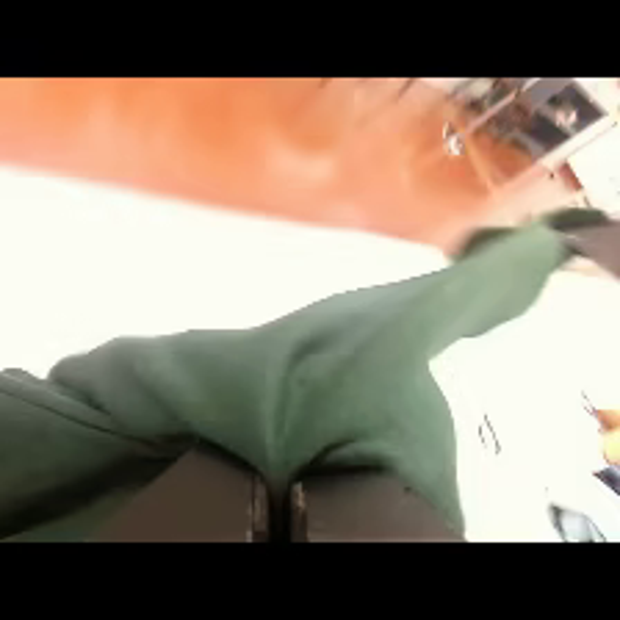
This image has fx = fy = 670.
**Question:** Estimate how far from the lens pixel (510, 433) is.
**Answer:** 45.0 inches

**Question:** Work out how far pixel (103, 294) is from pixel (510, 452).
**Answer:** 29.6 inches

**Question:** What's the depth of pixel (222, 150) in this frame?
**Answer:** 37.2 inches

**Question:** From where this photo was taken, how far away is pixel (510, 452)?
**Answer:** 43.4 inches

